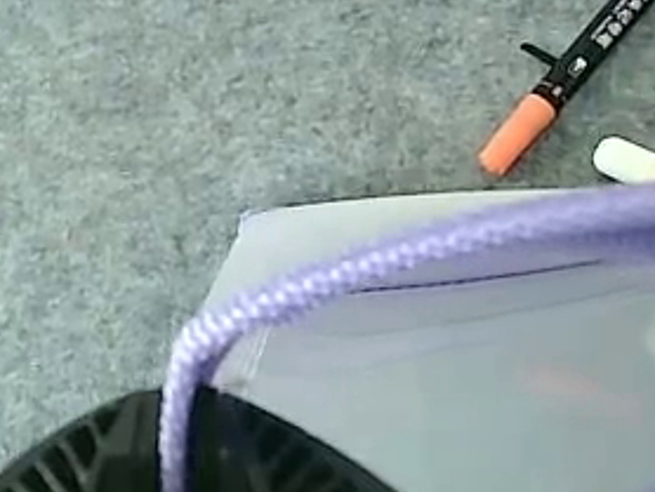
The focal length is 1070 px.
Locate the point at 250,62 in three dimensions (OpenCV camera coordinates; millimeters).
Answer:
(-21, -49, 285)

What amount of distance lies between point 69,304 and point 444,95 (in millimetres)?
114

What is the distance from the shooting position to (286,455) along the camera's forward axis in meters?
0.120

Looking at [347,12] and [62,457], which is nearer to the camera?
[62,457]

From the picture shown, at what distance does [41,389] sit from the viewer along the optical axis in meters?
0.278

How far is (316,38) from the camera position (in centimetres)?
28.5

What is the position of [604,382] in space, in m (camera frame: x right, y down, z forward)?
(0.062, 0.030, 0.245)

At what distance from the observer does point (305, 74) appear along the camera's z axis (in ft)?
0.933

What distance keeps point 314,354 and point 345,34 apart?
0.091 m

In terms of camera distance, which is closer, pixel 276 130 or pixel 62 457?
pixel 62 457

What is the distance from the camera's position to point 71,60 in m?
0.286

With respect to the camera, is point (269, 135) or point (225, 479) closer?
point (225, 479)

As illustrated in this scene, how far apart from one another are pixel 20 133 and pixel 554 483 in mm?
163

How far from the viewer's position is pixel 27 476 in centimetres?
11.2

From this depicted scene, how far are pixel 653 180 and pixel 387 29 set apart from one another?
0.256ft

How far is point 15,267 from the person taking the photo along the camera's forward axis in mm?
282

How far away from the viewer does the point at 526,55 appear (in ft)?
0.932
